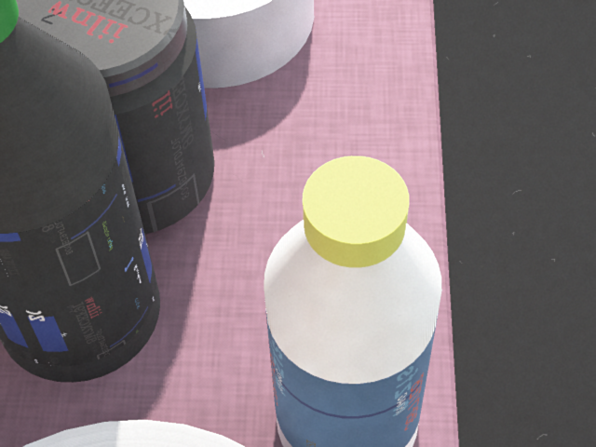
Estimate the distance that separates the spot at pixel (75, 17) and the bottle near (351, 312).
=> It comes to 0.168 metres.
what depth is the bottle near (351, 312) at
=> Approximately 0.326 metres.
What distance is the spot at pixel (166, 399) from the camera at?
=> Its depth is about 0.445 metres.
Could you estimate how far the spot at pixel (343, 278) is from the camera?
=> It's about 0.321 metres away.
